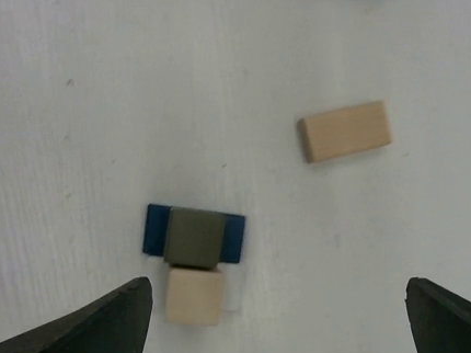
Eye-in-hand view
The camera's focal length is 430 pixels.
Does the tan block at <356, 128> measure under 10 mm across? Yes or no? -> no
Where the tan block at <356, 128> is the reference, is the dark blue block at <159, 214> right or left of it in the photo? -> left
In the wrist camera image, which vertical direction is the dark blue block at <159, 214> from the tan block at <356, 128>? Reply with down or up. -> down
